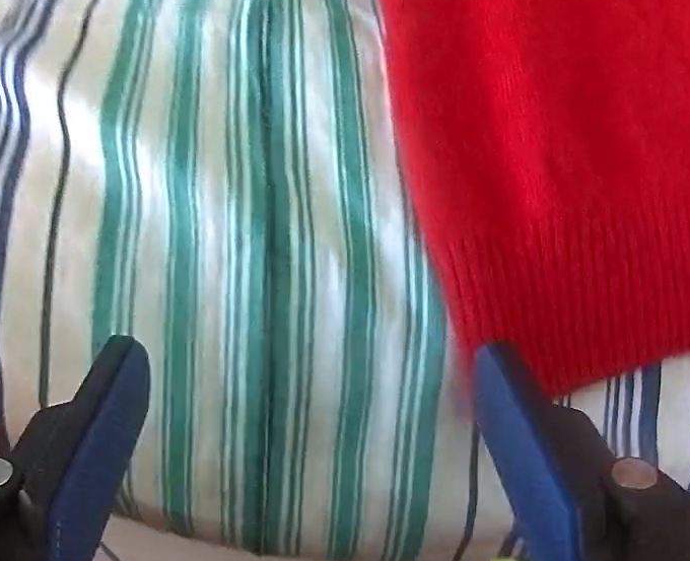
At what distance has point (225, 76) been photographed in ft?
0.575

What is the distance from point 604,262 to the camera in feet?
0.551

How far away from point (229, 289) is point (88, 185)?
0.049m

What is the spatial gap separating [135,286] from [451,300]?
8.2 centimetres

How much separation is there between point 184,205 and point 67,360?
5.2cm

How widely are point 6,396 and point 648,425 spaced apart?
0.181 metres

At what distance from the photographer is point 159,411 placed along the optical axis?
15.4 centimetres

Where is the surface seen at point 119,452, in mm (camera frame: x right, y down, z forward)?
(-38, 31, 100)

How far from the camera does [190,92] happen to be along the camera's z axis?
0.566 feet

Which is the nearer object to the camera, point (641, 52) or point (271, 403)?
point (271, 403)

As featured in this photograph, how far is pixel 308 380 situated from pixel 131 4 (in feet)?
0.427

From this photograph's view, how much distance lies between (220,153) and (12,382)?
8.6 centimetres

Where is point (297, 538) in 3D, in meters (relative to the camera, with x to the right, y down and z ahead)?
(-0.012, 0.072, 0.164)

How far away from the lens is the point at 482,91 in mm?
175

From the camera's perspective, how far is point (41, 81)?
168 millimetres

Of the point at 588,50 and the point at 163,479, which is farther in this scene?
the point at 588,50

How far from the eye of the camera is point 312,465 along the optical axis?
0.159 m

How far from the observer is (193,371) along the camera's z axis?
15.5 centimetres

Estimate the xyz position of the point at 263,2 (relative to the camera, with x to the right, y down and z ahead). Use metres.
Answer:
(-0.025, -0.087, 0.183)

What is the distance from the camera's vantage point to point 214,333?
0.516ft
